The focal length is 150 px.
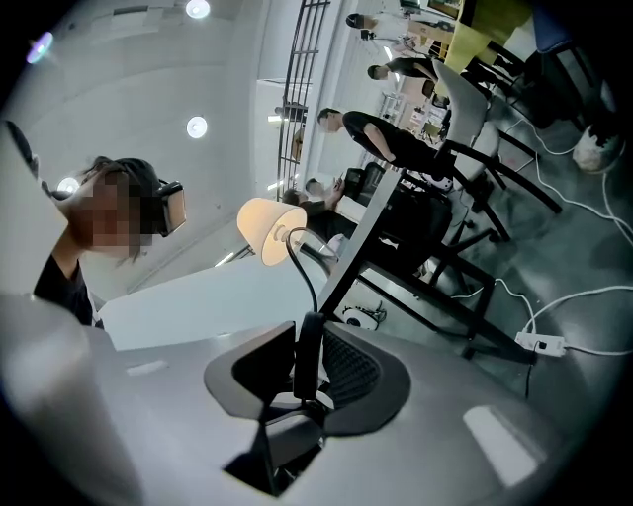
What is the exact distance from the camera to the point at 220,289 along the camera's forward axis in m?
2.108

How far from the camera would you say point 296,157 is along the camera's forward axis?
345.8cm

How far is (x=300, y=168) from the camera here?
3.245 meters

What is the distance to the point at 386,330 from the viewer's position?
1410 millimetres

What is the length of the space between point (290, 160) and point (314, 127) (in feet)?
3.825

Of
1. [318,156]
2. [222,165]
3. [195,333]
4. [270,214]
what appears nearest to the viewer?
[270,214]

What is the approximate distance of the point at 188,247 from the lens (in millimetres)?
4790

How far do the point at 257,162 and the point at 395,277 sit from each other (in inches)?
230.55

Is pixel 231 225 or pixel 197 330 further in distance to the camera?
pixel 231 225

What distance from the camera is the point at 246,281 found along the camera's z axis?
2.310 metres

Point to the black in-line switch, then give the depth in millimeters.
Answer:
(309, 361), 98 millimeters

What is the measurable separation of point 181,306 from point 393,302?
2.682 m

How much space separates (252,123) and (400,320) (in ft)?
18.128

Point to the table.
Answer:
[381,213]

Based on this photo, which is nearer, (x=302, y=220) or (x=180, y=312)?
(x=302, y=220)

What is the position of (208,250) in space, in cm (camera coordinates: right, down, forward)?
(-456.4, -1.6, 571.6)

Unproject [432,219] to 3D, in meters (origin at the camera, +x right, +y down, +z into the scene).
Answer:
(0.605, -0.158, 0.643)

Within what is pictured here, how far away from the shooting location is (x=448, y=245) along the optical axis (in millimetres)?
832

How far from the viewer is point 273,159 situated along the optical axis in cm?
520.7
